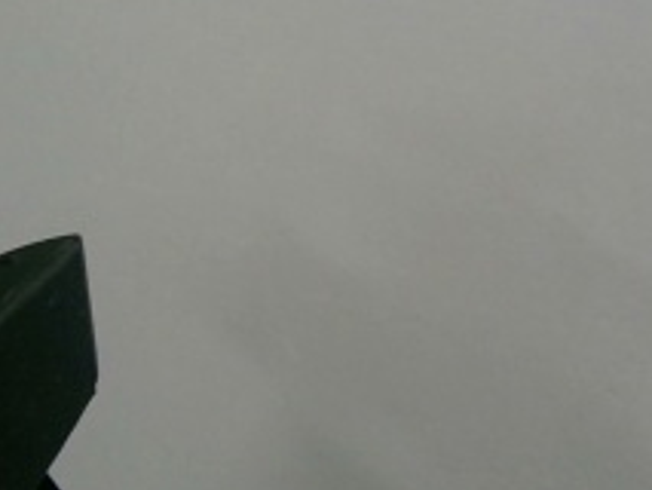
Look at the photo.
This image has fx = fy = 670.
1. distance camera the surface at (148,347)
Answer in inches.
roughly 8.9 inches
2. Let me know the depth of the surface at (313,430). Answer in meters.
roughly 0.204 meters
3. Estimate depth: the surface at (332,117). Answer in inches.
roughly 10.6 inches
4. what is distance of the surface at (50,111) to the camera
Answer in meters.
roughly 0.292 meters
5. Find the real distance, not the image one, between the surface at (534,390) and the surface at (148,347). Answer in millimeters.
roughly 126 millimeters
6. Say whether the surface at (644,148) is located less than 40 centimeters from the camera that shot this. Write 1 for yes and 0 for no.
1
